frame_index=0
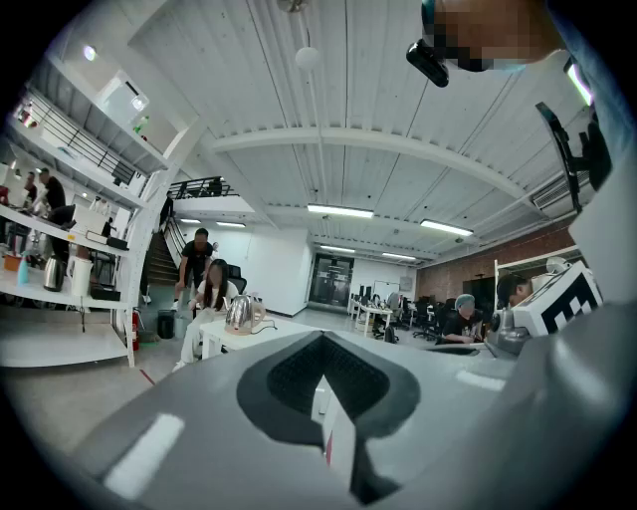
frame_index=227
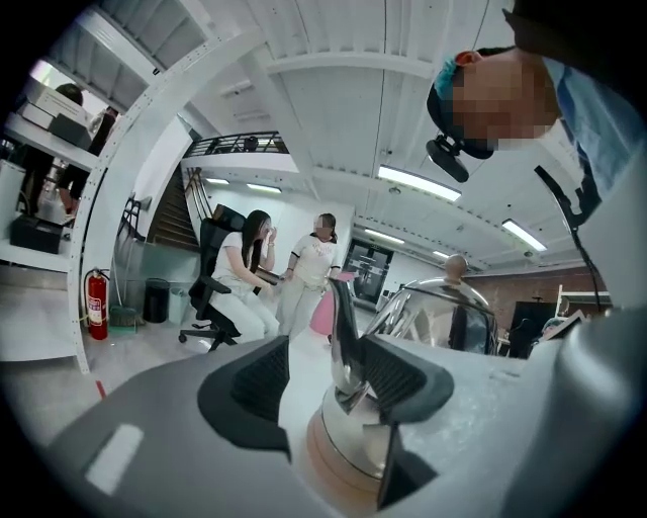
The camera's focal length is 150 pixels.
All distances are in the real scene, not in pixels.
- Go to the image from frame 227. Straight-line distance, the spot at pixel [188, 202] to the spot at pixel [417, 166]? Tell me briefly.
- Estimated: 5.32 m.
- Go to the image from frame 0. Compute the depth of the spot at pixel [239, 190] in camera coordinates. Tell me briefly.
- 2.53 m, roughly.
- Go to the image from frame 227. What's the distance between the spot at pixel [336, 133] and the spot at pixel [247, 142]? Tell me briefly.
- About 3.40 m.
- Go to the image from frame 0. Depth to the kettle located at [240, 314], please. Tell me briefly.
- Depth: 0.69 m.
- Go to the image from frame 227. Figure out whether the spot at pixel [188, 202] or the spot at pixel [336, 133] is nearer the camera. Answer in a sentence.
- The spot at pixel [336, 133] is closer to the camera.
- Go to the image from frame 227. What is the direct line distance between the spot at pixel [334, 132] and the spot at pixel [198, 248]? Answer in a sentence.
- I get 3.64 m.
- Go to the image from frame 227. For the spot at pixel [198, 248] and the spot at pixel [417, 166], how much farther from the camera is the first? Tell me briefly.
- Just about 1.15 m.
